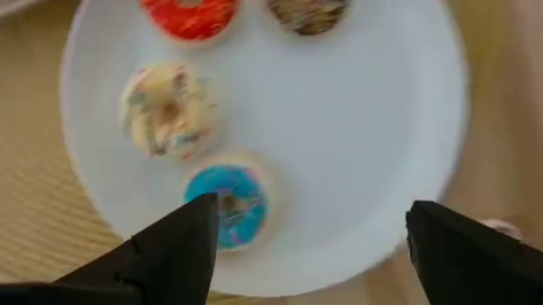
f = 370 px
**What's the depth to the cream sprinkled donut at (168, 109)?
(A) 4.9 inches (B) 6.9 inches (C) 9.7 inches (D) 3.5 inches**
B

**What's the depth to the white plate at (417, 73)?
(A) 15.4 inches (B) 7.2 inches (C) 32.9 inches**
B

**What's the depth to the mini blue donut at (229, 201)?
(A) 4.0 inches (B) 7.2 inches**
B

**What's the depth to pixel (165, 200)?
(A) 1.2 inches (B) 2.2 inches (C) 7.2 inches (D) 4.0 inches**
C

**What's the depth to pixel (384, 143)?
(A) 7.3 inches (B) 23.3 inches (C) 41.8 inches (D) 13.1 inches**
A

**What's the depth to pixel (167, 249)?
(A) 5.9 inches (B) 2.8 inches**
B

